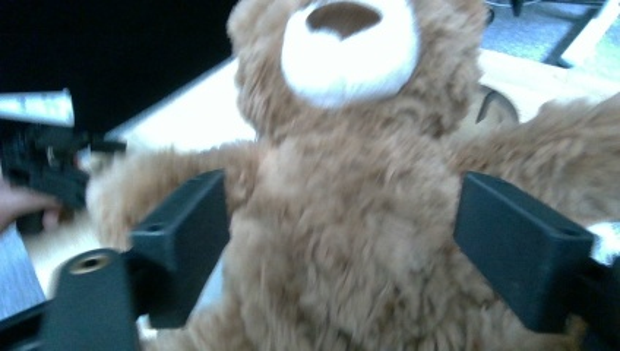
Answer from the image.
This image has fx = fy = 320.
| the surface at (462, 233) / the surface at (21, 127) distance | 397 mm. |
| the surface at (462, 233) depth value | 93 mm. |
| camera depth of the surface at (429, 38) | 169 mm. |
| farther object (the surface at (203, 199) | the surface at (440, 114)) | The surface at (440, 114). |
